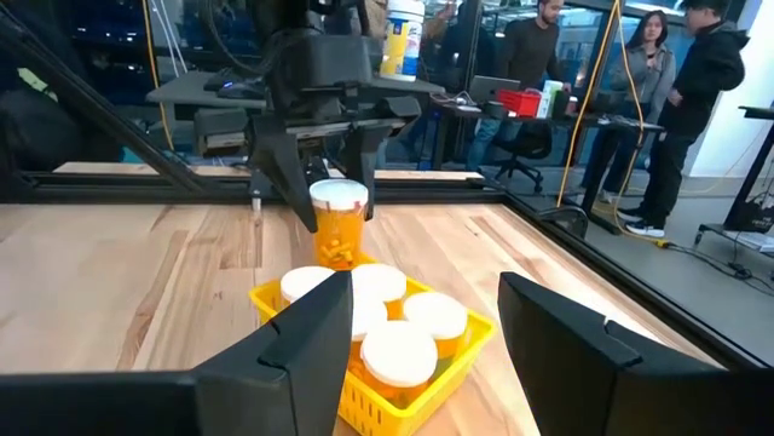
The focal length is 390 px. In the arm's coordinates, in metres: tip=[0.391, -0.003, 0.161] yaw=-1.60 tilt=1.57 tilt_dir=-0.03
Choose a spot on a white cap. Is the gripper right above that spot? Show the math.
White cap: at (399, 351)
Where the gripper would land: below the image
Offset right in the image ≈ 0.001 m
Offset up in the image ≈ 0.098 m
Image right, in the arm's axes = (cos(yaw), sin(yaw)) = (cos(-1.60), sin(-1.60)) = (-0.029, -1.000)
Image up, in the arm's axes = (-sin(yaw), cos(yaw)) = (1.000, -0.029)
Move = offset right × image right + offset up × image up = 0.001 × (-0.029, -1.000) + 0.098 × (1.000, -0.029) = (0.098, -0.004) m
Goal = tip + move = (0.391, -0.003) + (0.098, -0.004) = (0.489, -0.007) m
Length of the move = √(0.098² + (-0.004)²) = 0.098 m
Lined up (within 0.02 m)? 0.098 ≥ 0.02, so no
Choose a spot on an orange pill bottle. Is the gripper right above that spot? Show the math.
Orange pill bottle: at (340, 194)
Where the gripper would land: below the image
Offset right in the image ≈ -0.049 m
Offset up in the image ≈ 0.198 m
Image right, in the arm's axes = (cos(yaw), sin(yaw)) = (cos(-1.60), sin(-1.60)) = (-0.029, -1.000)
Image up, in the arm's axes = (-sin(yaw), cos(yaw)) = (1.000, -0.029)
Move = offset right × image right + offset up × image up = -0.049 × (-0.029, -1.000) + 0.198 × (1.000, -0.029) = (0.199, 0.043) m
Goal = tip + move = (0.391, -0.003) + (0.199, 0.043) = (0.590, 0.040) m
Length of the move = √(0.199² + 0.043²) = 0.204 m
Lined up (within 0.02 m)? 0.204 ≥ 0.02, so no
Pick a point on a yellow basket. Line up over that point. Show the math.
Yellow basket: at (369, 412)
Where the gripper would land: below the image
Offset right in the image ≈ -0.014 m
Offset up in the image ≈ 0.081 m
Image right, in the arm's axes = (cos(yaw), sin(yaw)) = (cos(-1.60), sin(-1.60)) = (-0.029, -1.000)
Image up, in the arm's axes = (-sin(yaw), cos(yaw)) = (1.000, -0.029)
Move = offset right × image right + offset up × image up = -0.014 × (-0.029, -1.000) + 0.081 × (1.000, -0.029) = (0.081, 0.012) m
Goal = tip + move = (0.391, -0.003) + (0.081, 0.012) = (0.472, 0.009) m
Length of the move = √(0.081² + 0.012²) = 0.082 m
Already lined up (within 0.02 m)? 0.082 ≥ 0.02, so no
